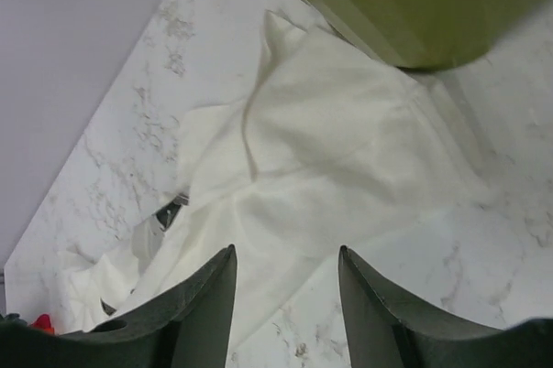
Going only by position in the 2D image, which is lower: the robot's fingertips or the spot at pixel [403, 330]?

The spot at pixel [403, 330]

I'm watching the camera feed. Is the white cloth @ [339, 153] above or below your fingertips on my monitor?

Above

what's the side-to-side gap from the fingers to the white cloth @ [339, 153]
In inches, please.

right by 1.5

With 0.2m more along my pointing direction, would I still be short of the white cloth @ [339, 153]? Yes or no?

No

